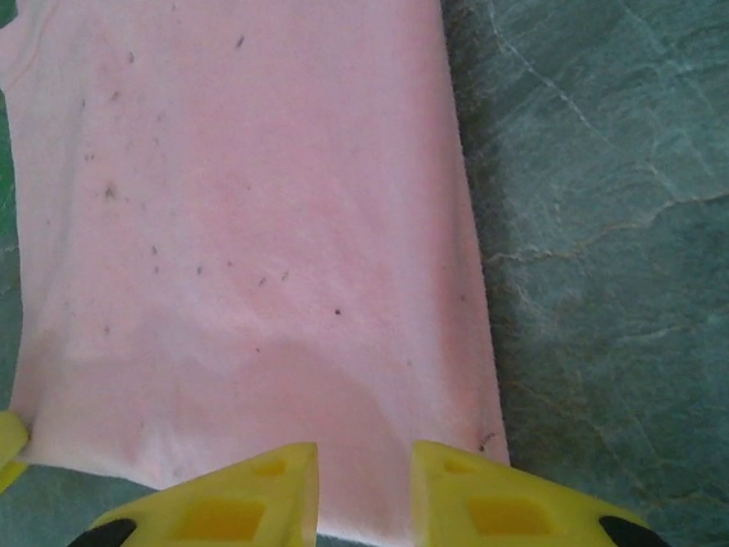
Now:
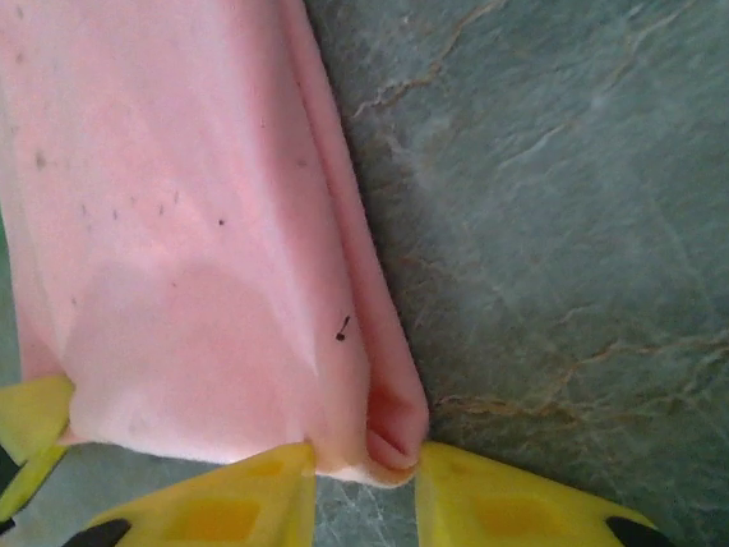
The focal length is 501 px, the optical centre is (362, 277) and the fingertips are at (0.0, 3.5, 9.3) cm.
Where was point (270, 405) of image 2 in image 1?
[367, 485]
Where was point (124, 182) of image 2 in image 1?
[222, 244]
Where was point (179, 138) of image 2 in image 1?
[302, 227]
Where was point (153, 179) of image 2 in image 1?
[261, 253]
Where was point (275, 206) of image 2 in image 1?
[421, 325]
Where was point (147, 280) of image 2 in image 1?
[223, 337]
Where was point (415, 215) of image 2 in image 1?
[531, 354]
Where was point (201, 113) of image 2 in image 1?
[341, 216]
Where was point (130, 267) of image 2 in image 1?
[204, 320]
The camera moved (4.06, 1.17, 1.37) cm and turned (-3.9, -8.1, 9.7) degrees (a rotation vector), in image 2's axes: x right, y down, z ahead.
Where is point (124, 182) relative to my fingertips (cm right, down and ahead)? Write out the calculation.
In image 1: (222, 244)
Lens distortion: small
Without the rotation = (222, 244) rotated by (3.9, 8.1, -9.7) degrees = (289, 229)
Disparity in x = 289 - 124 = 165 px
Pixels from centre = 289 - 362 = -73 px
Depth = (focal length · move right - pixels from centre · move ahead) / disparity = (501 · 4.06 - (-73) · 1.37) / 165 = (2034.06 - (-100.01)) / 165 = 2134.07 / 165 = 12.9 cm
Right of the camera = (x - centre x) · depth / focal length = (124 - 362) · 12.9 / 501 = -6.1 cm
Down from the camera = (y - centre y) · depth / focal length = (182 - 277) · 12.9 / 501 = -2.4 cm
Offset = (right, down, depth) - fingertips = (-6.1, -2.4, 12.9) - (0.0, 3.5, 9.3) = (-6.1, -5.9, 3.6) cm
Between the fingers? no
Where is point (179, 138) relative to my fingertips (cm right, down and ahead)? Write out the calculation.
In image 1: (302, 227)
Lens distortion: small
Without the rotation = (302, 227) rotated by (3.9, 8.1, -9.7) degrees = (362, 198)
Disparity in x = 362 - 179 = 183 px
Pixels from centre = 362 - 362 = 0 px
Depth = (focal length · move right - pixels from centre · move ahead) / disparity = (501 · 4.06 - 0 · 1.37) / 183 = (2034.06 - 0) / 183 = 2034.06 / 183 = 11.1 cm
Right of the camera = (x - centre x) · depth / focal length = (179 - 362) · 11.1 / 501 = -4.1 cm
Down from the camera = (y - centre y) · depth / focal length = (138 - 277) · 11.1 / 501 = -3.1 cm
Offset = (right, down, depth) - fingertips = (-4.1, -3.1, 11.1) - (0.0, 3.5, 9.3) = (-4.1, -6.6, 1.8) cm
Between the fingers? no
